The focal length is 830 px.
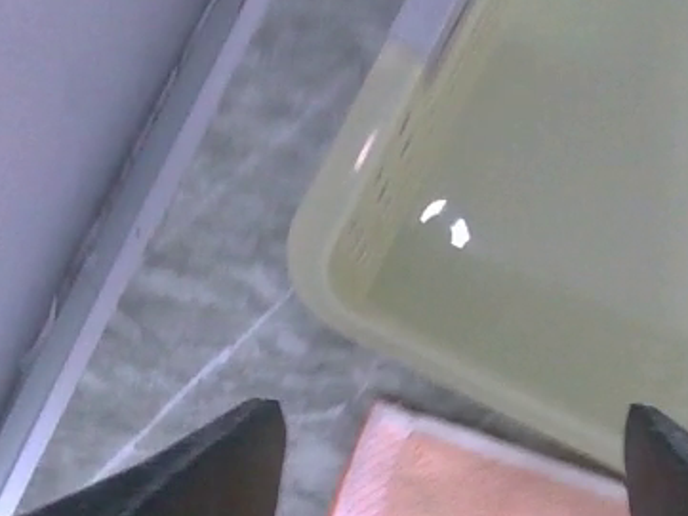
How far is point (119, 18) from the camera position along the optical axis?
23.9 centimetres

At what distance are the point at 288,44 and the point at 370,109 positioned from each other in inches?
3.63

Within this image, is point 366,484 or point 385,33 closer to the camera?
point 366,484

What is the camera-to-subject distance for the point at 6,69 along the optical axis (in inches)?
7.88

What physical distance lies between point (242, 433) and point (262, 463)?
1.3cm

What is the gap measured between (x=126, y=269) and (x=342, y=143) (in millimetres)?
106

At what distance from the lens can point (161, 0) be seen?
0.851 feet

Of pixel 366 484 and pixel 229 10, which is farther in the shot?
pixel 229 10

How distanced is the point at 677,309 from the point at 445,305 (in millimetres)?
79

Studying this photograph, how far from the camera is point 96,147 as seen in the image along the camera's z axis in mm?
267

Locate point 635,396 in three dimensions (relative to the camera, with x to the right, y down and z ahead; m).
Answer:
(0.098, 0.046, 0.262)

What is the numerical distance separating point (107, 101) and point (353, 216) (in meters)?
0.094

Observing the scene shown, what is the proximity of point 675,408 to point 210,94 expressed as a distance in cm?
18.6

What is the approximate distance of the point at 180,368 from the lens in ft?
0.894

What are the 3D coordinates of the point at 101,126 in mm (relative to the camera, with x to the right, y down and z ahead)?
(-70, -38, 264)

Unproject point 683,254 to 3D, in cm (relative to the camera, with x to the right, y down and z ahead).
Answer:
(11.6, -0.2, 26.7)

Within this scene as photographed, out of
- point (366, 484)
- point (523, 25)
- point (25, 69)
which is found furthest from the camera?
point (523, 25)

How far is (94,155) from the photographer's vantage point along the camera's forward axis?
0.879 ft

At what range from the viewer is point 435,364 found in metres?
0.268

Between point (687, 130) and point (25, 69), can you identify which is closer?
point (25, 69)

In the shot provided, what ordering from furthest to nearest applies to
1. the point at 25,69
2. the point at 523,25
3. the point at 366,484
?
the point at 523,25, the point at 366,484, the point at 25,69

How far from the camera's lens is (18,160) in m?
0.224

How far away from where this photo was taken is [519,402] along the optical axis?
26.4cm
